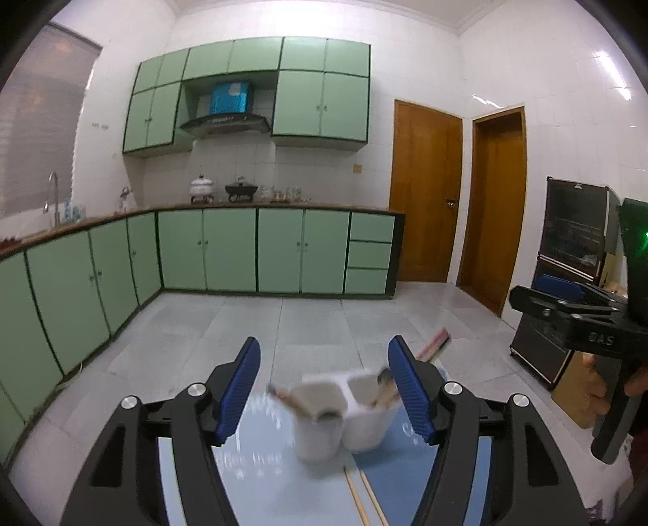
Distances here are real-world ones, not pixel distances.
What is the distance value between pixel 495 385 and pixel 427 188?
2097mm

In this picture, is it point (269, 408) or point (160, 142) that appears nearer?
point (269, 408)

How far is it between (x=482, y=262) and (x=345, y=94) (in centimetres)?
223.5

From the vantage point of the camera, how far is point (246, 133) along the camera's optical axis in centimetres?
210.0

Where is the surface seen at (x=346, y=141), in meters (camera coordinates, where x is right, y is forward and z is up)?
(0.183, 1.861, 1.122)

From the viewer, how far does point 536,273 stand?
44.94 inches

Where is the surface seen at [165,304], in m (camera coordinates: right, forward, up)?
(-1.330, 1.771, -0.248)

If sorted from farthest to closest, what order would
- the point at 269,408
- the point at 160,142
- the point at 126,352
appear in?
the point at 160,142 > the point at 126,352 > the point at 269,408

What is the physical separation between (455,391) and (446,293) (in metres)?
2.716

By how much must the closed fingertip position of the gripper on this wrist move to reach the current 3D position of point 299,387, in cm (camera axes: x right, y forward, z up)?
(-3.4, 18.5, -12.0)

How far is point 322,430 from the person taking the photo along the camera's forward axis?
0.871 feet

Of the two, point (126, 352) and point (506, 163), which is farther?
point (506, 163)

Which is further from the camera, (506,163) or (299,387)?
(506,163)

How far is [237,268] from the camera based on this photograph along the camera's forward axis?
1991 millimetres

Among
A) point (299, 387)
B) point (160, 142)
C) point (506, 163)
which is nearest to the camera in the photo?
point (299, 387)

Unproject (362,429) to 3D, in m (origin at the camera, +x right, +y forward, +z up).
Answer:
(0.053, 0.295, -0.215)

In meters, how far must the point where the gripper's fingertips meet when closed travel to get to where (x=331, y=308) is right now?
1.861

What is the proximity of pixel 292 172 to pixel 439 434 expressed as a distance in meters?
2.477

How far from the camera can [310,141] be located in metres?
1.936

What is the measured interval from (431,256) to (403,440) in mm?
2649

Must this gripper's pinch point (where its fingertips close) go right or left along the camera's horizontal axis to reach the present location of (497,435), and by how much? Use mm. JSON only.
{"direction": "right", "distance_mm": 66}

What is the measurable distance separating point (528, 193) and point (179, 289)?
323.1 centimetres

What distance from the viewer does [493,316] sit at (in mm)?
1943

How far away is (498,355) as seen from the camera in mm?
1352

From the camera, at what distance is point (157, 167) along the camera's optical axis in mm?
2074

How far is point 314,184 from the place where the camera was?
7.667 feet

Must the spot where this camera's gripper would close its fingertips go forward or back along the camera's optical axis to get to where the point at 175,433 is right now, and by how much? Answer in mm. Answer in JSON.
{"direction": "back", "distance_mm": 74}
